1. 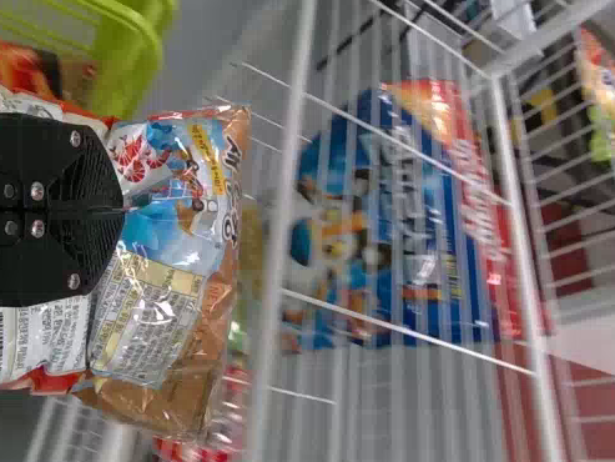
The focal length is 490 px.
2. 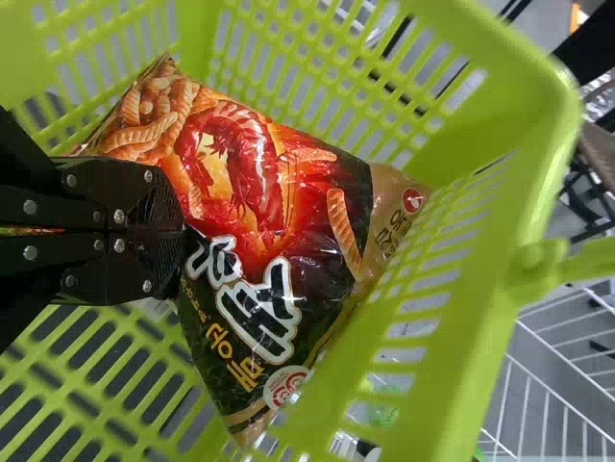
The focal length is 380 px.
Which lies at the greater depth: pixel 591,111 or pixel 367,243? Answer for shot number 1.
pixel 591,111
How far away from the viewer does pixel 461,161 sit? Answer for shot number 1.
48.4cm
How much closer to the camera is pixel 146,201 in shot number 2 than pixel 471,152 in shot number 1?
35.4cm
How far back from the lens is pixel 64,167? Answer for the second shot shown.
10.6cm
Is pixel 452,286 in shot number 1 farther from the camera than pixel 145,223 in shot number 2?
yes
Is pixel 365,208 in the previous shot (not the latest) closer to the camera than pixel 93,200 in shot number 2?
no
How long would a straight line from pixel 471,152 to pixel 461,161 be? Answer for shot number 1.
2.1cm
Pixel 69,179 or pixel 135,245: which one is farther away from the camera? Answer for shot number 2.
pixel 135,245
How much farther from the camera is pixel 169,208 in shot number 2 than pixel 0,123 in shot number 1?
4.3cm
